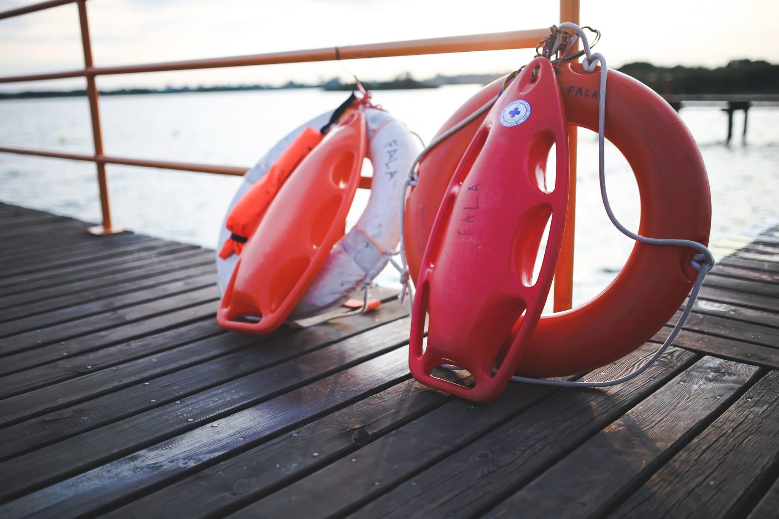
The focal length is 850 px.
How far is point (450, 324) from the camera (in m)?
1.920
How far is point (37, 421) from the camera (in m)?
1.909
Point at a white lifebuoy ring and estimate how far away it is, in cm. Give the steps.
Position in the image: (369, 225)
Edge pixels: (290, 316), (402, 124)
Apparent size = √((402 − 290)² + (316 − 124)²) = 222 px
Physical size ≈ 62.5 cm
Depth = focal length × physical size ÷ apparent size = 850 × 62.5 ÷ 222 = 239.3 cm
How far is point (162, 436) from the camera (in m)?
1.827
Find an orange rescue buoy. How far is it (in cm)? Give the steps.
Position in the image: (296, 232)
Edge pixels: (238, 330), (363, 107)
Apparent size = √((363 − 238)² + (330 − 107)²) = 256 px
Physical size ≈ 71.6 cm
Depth = focal length × physical size ÷ apparent size = 850 × 71.6 ÷ 256 = 237.7 cm
